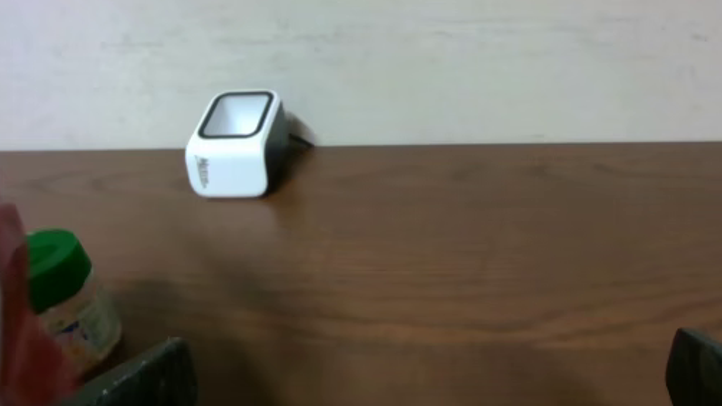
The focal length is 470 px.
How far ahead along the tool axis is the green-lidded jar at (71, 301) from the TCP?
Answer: 6.4in
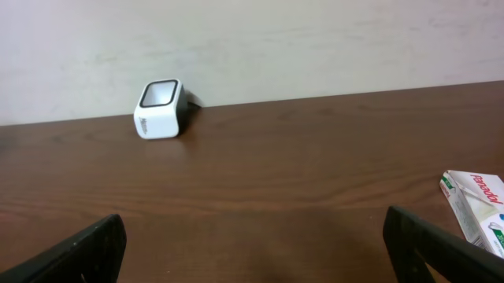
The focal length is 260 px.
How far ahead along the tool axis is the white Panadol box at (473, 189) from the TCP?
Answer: 5.9in
